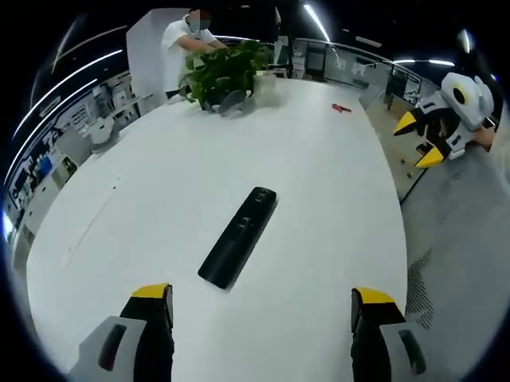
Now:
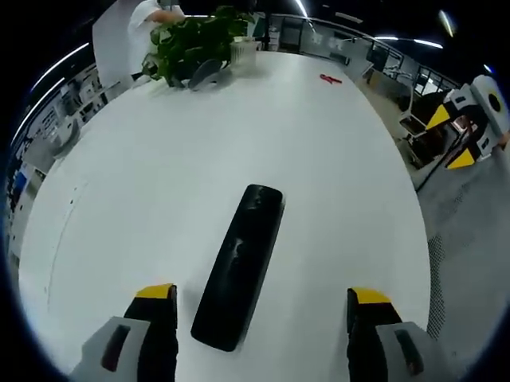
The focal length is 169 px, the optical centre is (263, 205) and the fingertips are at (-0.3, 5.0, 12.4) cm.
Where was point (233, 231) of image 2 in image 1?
[233, 222]
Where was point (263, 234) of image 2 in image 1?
[255, 225]
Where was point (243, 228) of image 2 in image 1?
[241, 220]
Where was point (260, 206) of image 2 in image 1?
[257, 203]
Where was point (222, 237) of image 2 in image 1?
[224, 228]
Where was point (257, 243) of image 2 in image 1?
[249, 232]
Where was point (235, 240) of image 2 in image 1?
[234, 229]
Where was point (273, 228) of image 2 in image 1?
[264, 220]
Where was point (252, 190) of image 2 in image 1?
[255, 192]
